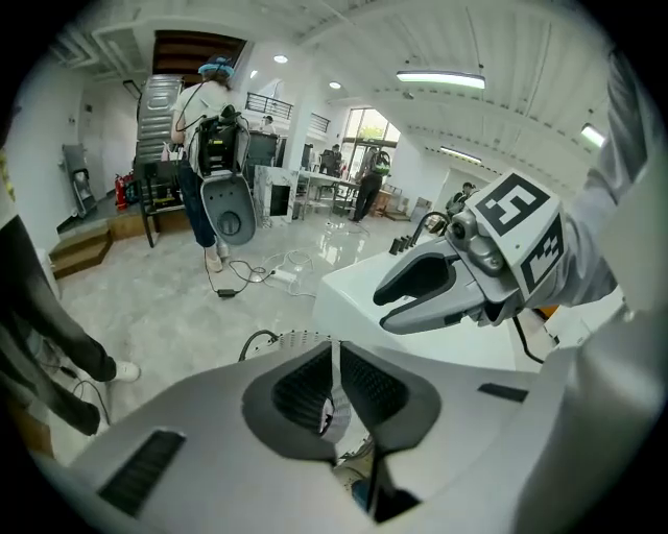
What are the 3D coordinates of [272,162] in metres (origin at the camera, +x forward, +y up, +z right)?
(1.979, 1.535, -0.885)

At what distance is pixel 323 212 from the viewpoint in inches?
130.82

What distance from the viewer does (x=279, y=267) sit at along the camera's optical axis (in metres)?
1.422

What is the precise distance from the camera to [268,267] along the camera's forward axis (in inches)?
54.68

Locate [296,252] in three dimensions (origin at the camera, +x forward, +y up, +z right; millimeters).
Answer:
(1714, 156, -405)

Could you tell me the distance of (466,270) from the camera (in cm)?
12.6

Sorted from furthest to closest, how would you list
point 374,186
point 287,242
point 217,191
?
point 374,186 → point 287,242 → point 217,191

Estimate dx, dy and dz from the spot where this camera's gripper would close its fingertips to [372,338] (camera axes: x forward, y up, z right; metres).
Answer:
(0.306, -0.148, 0.100)

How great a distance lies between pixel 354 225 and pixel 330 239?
100.1 cm

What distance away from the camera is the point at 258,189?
194.8cm

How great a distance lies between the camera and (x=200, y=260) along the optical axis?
1.228 metres

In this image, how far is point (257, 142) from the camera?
75.50 inches

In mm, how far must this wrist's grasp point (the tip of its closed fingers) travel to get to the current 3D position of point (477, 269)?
137

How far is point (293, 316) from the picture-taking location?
101.5cm

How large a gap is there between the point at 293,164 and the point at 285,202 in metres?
0.724

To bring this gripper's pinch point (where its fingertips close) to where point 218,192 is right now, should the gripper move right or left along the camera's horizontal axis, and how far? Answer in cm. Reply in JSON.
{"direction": "left", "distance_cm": 72.3}

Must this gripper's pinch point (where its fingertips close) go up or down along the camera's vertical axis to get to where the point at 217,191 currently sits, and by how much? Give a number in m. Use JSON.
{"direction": "up", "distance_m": 0.525}

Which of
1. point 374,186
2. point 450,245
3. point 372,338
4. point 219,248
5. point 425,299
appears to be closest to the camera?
point 425,299

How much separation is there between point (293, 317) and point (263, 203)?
1603 mm

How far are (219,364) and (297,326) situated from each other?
49.8cm

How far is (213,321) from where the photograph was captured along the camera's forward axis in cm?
81.1

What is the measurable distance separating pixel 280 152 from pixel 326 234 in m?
1.742

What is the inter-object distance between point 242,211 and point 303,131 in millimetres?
2027

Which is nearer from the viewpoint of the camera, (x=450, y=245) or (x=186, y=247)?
(x=450, y=245)

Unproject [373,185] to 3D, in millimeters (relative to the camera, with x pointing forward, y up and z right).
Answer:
(2701, 1526, 733)

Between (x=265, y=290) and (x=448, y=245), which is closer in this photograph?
(x=448, y=245)

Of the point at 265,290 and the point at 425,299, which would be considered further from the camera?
the point at 265,290
